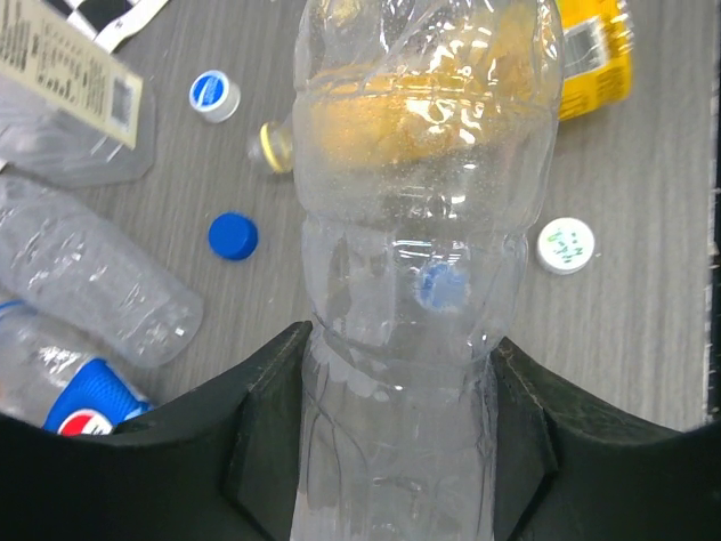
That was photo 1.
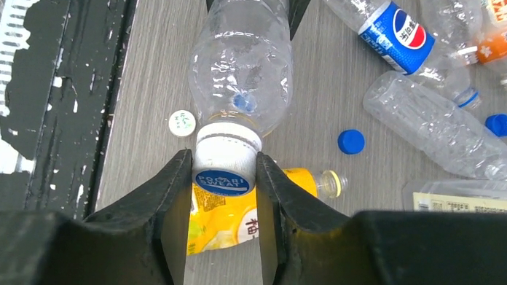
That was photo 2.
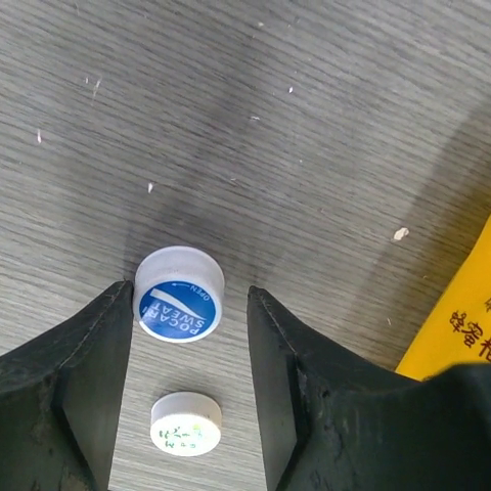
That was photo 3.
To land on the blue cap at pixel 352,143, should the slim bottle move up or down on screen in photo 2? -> down
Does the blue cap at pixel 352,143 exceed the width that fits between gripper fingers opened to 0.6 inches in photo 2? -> yes
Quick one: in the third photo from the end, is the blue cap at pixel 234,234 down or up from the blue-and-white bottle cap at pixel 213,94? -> down
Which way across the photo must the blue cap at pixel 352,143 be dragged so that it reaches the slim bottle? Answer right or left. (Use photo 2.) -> left
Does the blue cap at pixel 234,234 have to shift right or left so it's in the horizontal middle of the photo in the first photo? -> right
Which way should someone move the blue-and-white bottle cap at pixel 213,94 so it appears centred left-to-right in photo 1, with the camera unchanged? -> right
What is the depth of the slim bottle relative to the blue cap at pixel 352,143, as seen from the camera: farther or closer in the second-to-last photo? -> closer
